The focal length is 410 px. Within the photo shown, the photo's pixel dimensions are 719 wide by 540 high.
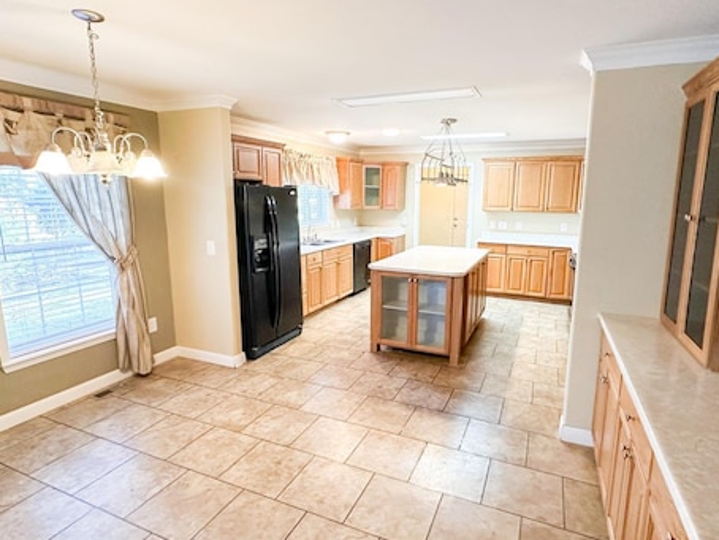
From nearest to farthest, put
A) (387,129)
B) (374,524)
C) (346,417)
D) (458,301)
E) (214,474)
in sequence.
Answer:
1. (374,524)
2. (214,474)
3. (346,417)
4. (458,301)
5. (387,129)

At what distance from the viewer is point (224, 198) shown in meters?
3.67

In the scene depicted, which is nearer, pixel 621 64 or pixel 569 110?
pixel 621 64

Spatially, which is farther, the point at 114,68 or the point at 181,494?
the point at 114,68

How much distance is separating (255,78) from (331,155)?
143 inches

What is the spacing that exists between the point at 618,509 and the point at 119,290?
371 cm

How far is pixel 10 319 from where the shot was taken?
117 inches

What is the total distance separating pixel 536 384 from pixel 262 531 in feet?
8.13

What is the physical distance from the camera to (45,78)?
2.92 metres

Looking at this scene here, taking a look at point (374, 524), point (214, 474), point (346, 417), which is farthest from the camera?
point (346, 417)

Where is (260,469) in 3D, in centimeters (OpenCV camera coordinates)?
(-58, 118, 250)

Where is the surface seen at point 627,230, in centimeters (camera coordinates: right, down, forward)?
(161, -24, 236)

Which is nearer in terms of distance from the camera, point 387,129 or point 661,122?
point 661,122

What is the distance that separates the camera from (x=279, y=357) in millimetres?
4179

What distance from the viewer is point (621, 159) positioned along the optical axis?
2.30 metres

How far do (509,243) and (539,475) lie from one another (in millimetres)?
4182

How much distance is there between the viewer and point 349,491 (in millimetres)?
2289

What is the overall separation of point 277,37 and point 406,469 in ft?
8.35

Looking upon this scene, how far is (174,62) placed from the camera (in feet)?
8.69

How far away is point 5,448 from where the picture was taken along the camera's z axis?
109 inches

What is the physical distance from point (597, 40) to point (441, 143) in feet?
13.9

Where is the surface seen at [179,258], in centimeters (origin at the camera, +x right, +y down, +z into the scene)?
(-170, -11, 402)

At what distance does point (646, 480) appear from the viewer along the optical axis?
1.33 meters
